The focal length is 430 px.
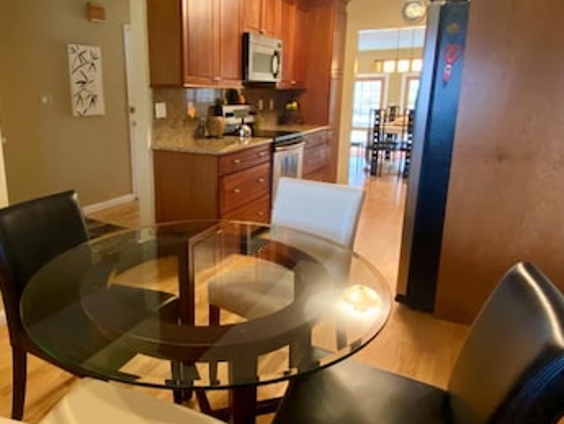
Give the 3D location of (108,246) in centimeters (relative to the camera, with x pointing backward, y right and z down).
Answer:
(-186, -79, 15)

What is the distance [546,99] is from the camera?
2209 mm

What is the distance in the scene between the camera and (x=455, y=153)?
2.41 metres

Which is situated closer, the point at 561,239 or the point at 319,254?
the point at 319,254

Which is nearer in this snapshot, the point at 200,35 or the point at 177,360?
the point at 177,360

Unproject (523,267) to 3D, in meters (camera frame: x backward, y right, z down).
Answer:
(-1.20, 0.59, 0.13)

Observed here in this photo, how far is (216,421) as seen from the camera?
1133 millimetres

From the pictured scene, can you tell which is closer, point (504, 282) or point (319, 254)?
point (504, 282)

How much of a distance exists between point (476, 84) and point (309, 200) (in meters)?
1.02

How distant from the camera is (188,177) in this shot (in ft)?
10.3

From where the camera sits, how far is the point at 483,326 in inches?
48.8

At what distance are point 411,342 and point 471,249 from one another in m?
0.59

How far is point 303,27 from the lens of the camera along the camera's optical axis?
197 inches

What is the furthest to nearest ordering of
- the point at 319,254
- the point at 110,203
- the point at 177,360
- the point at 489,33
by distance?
the point at 110,203, the point at 489,33, the point at 319,254, the point at 177,360

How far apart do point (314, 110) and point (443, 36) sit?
3.12 m

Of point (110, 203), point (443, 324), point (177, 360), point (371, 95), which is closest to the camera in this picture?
point (177, 360)

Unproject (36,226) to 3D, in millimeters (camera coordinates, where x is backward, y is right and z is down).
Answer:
(-1620, -995, 59)

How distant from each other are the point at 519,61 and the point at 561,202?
70cm

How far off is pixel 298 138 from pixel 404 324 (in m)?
2.27

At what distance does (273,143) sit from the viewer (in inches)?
151

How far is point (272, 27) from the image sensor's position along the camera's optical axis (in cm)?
422

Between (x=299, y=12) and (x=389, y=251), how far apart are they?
114 inches

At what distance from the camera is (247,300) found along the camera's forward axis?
5.50 ft
